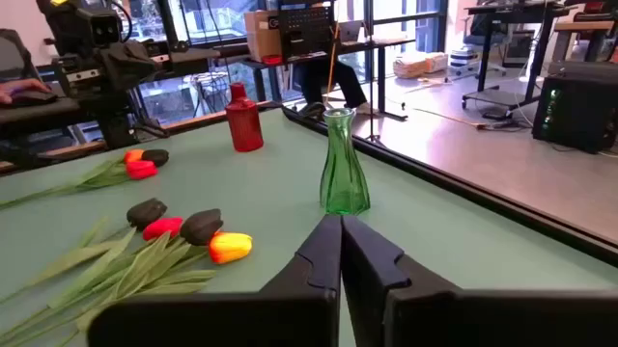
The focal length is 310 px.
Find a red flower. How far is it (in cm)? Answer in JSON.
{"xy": [140, 169], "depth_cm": 53.2}
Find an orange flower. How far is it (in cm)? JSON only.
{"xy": [230, 246], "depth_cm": 32.5}
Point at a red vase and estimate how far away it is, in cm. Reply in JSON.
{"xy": [241, 110], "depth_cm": 57.1}
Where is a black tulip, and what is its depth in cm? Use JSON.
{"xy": [149, 210], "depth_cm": 39.9}
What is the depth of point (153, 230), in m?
0.363
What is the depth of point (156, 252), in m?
0.310
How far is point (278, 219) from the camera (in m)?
0.398
